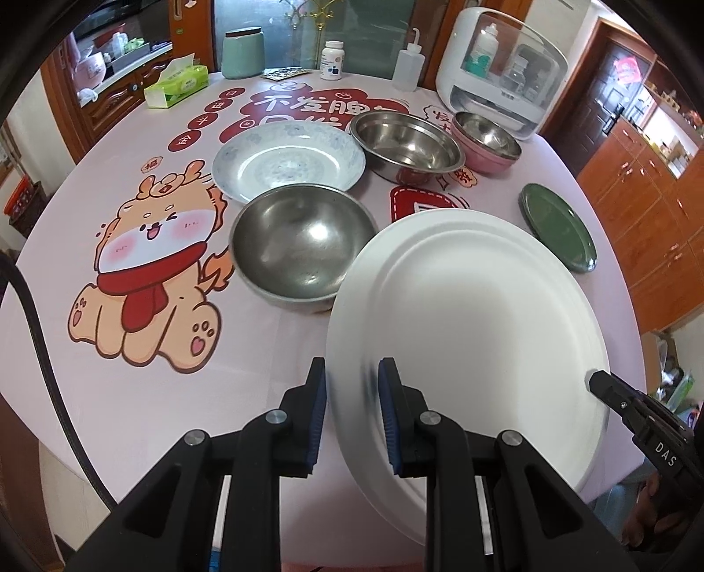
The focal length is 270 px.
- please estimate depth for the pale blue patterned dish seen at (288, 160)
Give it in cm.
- Approx. 29.7cm
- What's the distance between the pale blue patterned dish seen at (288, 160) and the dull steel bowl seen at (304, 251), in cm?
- Approx. 16.3cm
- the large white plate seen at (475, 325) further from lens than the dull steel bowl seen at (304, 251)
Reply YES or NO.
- NO
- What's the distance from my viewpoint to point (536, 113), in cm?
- Approx. 38.7cm
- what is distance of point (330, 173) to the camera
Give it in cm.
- Approx. 29.5cm
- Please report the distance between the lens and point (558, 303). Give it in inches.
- Approx. 6.8in
